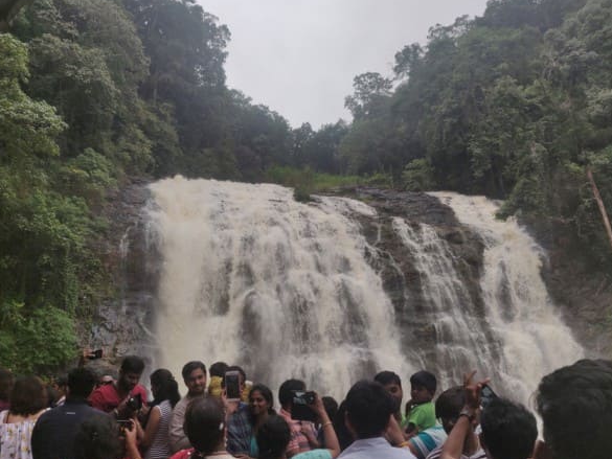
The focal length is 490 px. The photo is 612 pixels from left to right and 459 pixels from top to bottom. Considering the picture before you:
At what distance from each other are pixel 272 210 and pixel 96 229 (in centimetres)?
568

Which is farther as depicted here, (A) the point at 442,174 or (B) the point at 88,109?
(A) the point at 442,174

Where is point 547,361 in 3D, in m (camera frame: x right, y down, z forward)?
(6.29, 3.43, 13.06)

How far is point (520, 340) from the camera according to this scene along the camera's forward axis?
1344 centimetres

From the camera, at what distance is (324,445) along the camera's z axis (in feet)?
9.21

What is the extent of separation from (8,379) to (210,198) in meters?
14.7

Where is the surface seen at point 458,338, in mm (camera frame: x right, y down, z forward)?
(4097, 2913, 13402)

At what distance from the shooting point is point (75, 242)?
10758mm

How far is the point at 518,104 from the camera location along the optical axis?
804 inches

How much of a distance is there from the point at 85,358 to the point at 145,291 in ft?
30.6

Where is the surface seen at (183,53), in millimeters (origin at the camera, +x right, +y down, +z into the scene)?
(-7465, -10717, 29578)

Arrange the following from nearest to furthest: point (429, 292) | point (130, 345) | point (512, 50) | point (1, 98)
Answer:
1. point (1, 98)
2. point (130, 345)
3. point (429, 292)
4. point (512, 50)

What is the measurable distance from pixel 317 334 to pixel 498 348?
4792 mm

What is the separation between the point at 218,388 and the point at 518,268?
1405 cm

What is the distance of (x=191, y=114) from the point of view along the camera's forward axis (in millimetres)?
29681

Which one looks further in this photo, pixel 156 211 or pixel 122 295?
pixel 156 211

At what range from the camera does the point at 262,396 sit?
122 inches

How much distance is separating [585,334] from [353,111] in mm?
28539

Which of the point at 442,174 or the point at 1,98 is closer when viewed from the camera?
the point at 1,98

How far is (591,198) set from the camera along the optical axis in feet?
52.6

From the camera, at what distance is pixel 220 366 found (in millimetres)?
4350

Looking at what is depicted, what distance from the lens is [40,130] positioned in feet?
30.0

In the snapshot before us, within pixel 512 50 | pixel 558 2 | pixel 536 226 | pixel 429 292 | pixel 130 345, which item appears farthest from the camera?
pixel 558 2
